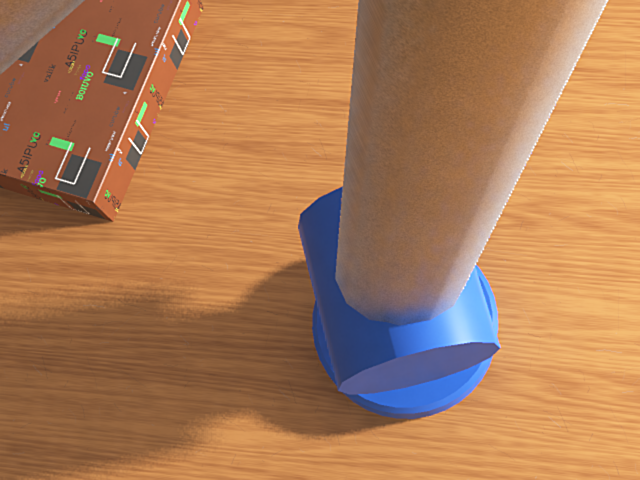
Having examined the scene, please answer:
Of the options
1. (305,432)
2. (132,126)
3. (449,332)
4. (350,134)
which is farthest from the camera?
(132,126)

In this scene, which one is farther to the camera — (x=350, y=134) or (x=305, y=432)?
(x=305, y=432)

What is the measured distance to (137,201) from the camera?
2.738 ft

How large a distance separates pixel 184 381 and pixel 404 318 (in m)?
0.271

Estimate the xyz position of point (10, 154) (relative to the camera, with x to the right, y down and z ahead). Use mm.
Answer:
(-257, -71, 810)

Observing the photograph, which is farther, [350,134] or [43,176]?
[43,176]

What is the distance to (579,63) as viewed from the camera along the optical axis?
819 millimetres

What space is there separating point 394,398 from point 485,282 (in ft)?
0.366

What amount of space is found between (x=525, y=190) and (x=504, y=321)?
11.0 cm

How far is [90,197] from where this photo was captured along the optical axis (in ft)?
2.584

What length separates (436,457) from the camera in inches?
28.93

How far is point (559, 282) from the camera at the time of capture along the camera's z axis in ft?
2.505

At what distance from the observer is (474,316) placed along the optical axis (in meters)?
0.599

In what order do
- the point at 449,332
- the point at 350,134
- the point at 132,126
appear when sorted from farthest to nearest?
the point at 132,126 → the point at 449,332 → the point at 350,134

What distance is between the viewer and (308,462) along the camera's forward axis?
0.747 m

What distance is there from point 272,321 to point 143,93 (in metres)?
0.220

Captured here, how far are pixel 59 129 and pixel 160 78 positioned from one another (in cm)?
9.7

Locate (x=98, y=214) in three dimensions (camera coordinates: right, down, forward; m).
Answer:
(-0.187, -0.021, 0.823)

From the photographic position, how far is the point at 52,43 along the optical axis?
83.8 cm

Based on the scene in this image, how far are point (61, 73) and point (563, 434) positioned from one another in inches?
19.79

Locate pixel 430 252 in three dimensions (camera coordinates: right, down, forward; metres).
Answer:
(0.052, 0.006, 0.462)

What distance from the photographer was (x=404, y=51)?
1.027ft
